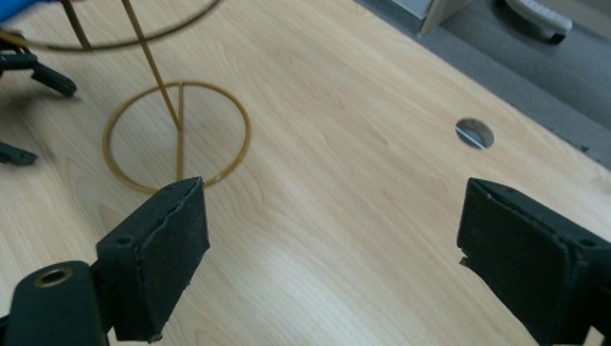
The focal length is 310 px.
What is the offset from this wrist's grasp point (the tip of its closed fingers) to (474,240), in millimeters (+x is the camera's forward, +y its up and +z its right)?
(-24, -13, 39)

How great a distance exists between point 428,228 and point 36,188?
0.40 metres

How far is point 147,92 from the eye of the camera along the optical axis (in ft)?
1.24

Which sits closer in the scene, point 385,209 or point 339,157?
point 385,209

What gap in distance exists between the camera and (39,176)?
1.026ft

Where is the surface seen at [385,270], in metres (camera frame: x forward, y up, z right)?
(0.297, -0.093, 0.077)

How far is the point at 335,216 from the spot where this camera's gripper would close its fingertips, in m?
0.21

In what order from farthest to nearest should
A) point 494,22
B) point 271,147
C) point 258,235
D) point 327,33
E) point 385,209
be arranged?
point 494,22
point 327,33
point 271,147
point 385,209
point 258,235

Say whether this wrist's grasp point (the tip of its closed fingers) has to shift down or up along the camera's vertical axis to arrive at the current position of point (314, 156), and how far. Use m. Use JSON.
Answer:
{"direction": "up", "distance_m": 0.025}

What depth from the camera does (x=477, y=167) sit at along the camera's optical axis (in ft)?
1.21

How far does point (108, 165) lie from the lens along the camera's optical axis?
12.74 inches

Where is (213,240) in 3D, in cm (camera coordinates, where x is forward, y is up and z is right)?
(29.7, -6.4, -8.6)

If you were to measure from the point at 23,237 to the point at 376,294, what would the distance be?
1.065ft

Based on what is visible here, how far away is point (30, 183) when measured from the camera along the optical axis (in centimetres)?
30.8

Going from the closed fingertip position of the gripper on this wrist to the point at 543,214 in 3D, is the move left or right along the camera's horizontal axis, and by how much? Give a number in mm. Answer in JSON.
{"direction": "right", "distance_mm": 45}

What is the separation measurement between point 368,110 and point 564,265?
0.35 metres

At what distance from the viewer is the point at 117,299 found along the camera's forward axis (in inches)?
2.47

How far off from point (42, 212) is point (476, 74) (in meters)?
1.55

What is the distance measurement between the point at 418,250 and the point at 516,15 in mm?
1898

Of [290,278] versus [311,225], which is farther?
[311,225]

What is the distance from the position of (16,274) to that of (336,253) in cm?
27.9

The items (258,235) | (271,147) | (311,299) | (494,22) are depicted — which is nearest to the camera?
(311,299)

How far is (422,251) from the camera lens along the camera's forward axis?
31.0 cm

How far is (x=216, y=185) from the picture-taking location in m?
0.33

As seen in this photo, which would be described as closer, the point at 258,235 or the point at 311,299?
the point at 311,299

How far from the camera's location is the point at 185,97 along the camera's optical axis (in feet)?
1.25

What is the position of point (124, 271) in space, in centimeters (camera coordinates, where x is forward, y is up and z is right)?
(6.1, -1.9, -3.5)
